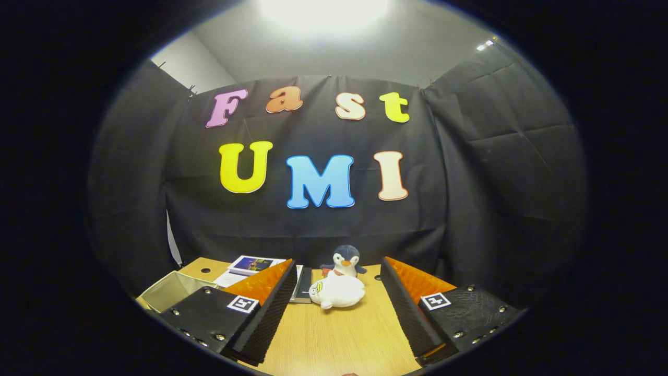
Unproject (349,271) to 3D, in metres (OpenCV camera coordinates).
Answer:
(0.043, 0.336, 0.593)

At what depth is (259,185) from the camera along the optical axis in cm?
85.2

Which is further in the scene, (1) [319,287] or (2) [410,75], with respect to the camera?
(2) [410,75]

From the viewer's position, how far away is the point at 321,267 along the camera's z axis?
2.097ft

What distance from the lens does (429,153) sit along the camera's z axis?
88.0cm

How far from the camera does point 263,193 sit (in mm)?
858

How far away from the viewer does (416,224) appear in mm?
874

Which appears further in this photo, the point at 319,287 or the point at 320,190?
the point at 320,190

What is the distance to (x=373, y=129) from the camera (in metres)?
0.929

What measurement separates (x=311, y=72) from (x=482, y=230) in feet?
5.588

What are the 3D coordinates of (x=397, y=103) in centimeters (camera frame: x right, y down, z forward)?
(40.1, -70.8, 95.5)

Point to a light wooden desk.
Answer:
(339,344)

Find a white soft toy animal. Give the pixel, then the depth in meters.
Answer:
(337, 291), 0.473 meters

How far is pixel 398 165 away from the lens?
0.909 m

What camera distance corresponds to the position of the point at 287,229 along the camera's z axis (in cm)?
87.3

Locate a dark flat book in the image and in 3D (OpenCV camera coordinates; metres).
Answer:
[302,284], at (-0.141, 0.405, 0.578)

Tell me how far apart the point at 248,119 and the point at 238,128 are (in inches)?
3.39

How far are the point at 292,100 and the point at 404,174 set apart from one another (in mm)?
856

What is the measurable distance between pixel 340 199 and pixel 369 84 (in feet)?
3.090

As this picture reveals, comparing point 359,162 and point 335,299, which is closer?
point 335,299
